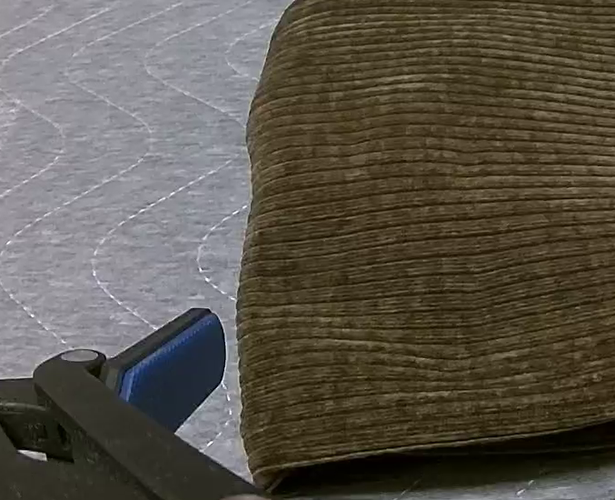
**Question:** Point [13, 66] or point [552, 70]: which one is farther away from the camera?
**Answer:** Point [13, 66], I'd say.

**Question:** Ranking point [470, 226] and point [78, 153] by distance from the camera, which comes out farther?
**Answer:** The farther one is point [78, 153].

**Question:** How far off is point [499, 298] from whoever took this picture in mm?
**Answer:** It's 221 millimetres away.

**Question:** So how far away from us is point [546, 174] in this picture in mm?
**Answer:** It's roughly 240 millimetres from the lens.

